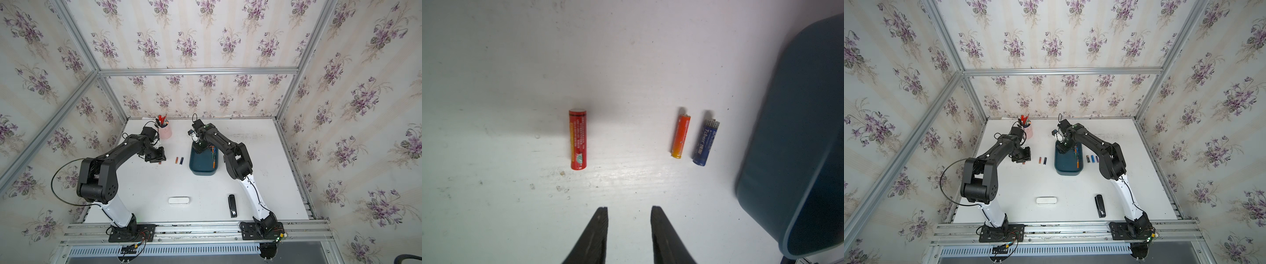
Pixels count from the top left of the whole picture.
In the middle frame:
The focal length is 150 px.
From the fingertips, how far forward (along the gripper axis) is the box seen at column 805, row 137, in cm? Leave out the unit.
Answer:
5.3
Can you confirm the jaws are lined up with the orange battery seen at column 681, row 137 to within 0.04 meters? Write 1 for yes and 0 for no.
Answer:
0
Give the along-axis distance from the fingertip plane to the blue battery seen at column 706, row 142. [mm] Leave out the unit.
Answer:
71
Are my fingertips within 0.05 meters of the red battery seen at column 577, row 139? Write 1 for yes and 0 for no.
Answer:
0
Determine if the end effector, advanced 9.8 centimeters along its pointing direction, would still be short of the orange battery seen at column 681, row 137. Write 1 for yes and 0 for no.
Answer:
0
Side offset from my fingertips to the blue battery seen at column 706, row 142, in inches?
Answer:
3.1 right
